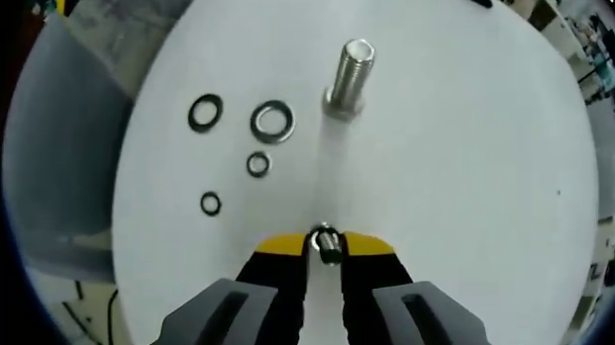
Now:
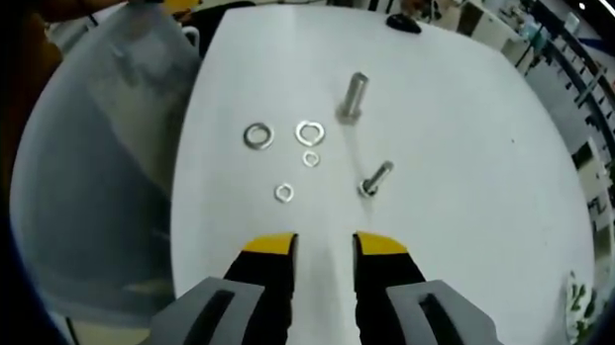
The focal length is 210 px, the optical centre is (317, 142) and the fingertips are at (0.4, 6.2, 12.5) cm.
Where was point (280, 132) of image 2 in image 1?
[234, 113]
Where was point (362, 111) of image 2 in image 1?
[365, 104]
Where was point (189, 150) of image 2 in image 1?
[140, 120]
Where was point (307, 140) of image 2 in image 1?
[266, 130]
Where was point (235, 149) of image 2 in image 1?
[177, 128]
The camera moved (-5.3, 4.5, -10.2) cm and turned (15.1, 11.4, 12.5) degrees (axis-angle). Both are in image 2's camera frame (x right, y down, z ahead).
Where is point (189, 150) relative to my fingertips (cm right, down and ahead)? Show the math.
In image 1: (140, 120)
Lens distortion: too large to triangulate
Depth ≈ 21.3 cm
Right of the camera ≈ -14.9 cm
Down from the camera ≈ 1.0 cm
Offset = (right, down, depth) - fingertips = (-14.9, 1.0, 21.3) - (0.4, 6.2, 12.5) = (-15.3, -5.2, 8.8) cm
If I closed now, would that point be between the fingertips? no
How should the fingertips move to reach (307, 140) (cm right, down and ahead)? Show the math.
In image 1: (266, 130)
Lens distortion: small
With the camera's turn undone = (266, 130) rotated by (-15.1, -11.4, -12.5) degrees = (222, 205)
Shift in x = 222 - 307 = -85 px
Pixels from centre = 222 - 317 = -95 px
Depth = (focal length * move right - pixels from centre * move ahead) / shift = (210 * (-5.3) - (-95) * (-10.2)) / (-85) = (-1113 - 969) / (-85) = -2082 / (-85) = 24.5 cm
Right of the camera = (x - centre x) * depth / focal length = (307 - 317) * 24.5 / 210 = -1.2 cm
Down from the camera = (y - centre y) * depth / focal length = (140 - 142) * 24.5 / 210 = -0.2 cm
Offset = (right, down, depth) - fingertips = (-1.2, -0.2, 24.5) - (0.4, 6.2, 12.5) = (-1.6, -6.4, 12.0) cm
If I closed now, would that point be between the fingertips? no
